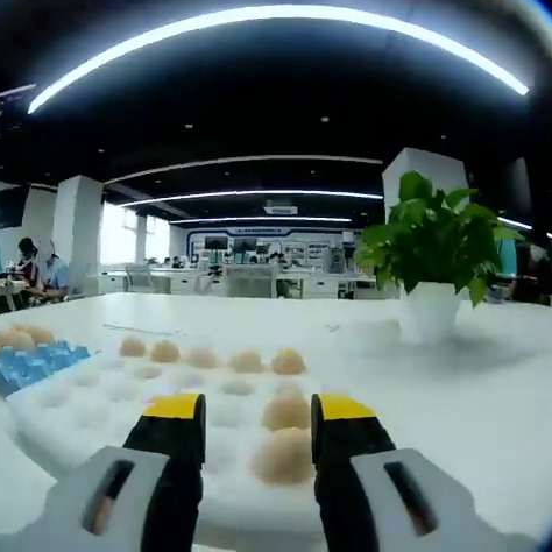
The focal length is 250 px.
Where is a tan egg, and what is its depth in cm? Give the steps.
Pixel: (287, 362)
Edge pixels: (271, 361), (303, 361)
Size in the image = 303 - 271 = 32 px
Actual size ~ 3.6 cm
Distance from the camera = focal length * actual size / size in the image = 250 * 3.6 / 32 = 28.1 cm
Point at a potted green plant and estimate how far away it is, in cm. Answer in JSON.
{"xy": [434, 248], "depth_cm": 36.3}
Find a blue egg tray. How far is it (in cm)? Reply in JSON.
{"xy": [54, 356], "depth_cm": 23.1}
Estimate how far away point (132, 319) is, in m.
0.624
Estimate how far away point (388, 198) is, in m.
3.381
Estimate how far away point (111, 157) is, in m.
3.146
